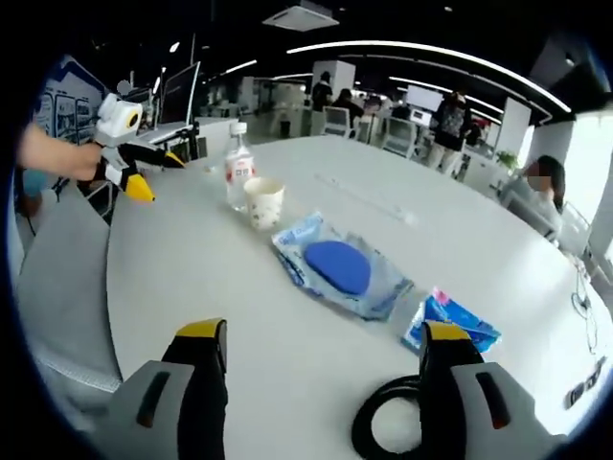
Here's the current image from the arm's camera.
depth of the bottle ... 0.33 m
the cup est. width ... 0.06 m
